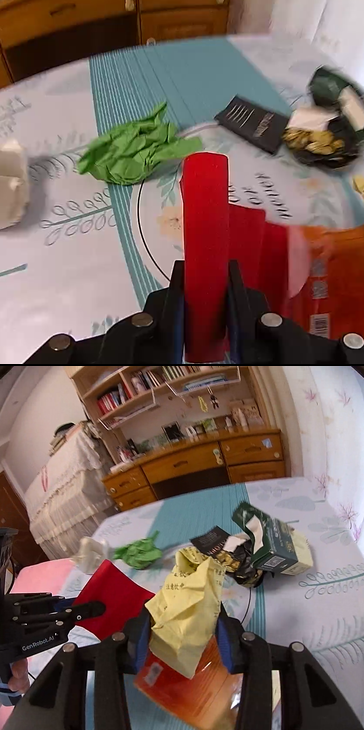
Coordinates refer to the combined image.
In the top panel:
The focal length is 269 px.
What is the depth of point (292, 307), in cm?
17.2
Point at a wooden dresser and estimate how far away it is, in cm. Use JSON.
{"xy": [80, 15], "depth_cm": 64.8}
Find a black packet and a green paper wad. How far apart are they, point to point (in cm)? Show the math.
Black packet: pixel (253, 122), depth ≈ 27.1 cm
Green paper wad: pixel (132, 151), depth ≈ 20.7 cm
Difference across the image ≈ 11.7 cm
Depth difference = 27.1 - 20.7 = 6.4 cm
Total distance = sqrt(difference across the image^2 + depth difference^2) = sqrt(11.7^2 + 6.4^2) = 13.3 cm
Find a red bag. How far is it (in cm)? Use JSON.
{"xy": [205, 238], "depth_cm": 10.5}
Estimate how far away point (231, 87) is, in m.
0.32
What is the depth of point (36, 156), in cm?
24.4
